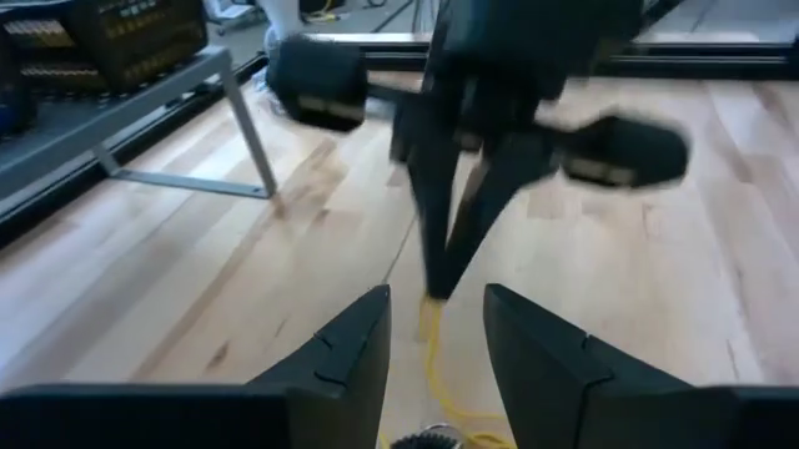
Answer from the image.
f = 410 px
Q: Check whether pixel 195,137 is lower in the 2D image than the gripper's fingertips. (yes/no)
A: no
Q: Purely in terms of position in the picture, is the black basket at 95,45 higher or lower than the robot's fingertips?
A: higher
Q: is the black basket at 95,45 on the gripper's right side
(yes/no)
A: no
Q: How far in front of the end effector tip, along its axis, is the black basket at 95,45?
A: approximately 14.1 cm
